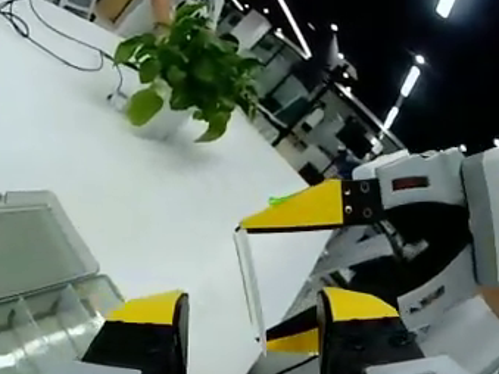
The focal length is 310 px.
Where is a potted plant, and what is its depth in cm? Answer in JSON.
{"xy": [192, 69], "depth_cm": 62.8}
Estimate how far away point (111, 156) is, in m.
0.517
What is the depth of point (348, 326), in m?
0.079
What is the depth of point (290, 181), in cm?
151.2
